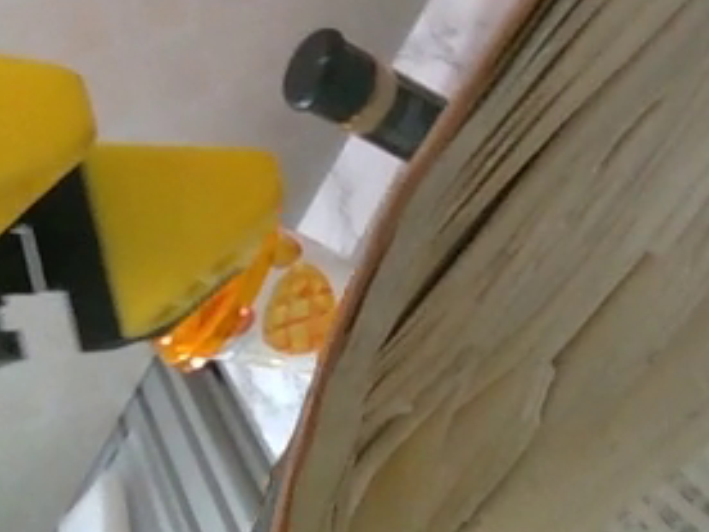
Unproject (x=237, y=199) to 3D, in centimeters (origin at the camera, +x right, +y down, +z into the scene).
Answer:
(-3.2, -1.8, 26.9)

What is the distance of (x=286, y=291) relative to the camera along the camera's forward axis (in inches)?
19.30

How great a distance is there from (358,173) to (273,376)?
0.13 metres

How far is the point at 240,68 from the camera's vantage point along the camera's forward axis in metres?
0.64

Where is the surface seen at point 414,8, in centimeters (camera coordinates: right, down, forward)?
(3.8, -16.7, 66.7)

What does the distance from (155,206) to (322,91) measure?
7.92 inches

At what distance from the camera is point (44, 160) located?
163 mm

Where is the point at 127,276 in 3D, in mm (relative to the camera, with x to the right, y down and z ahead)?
(-63, 3, 277)

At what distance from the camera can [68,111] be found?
0.17 metres

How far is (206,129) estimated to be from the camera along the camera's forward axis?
0.65m

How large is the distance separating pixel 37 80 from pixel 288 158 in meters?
0.52

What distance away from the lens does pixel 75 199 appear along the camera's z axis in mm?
281

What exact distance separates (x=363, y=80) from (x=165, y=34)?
0.635ft

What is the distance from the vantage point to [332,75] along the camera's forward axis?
45.9 cm

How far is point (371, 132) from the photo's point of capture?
19.07 inches

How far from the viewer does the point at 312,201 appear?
0.63 meters
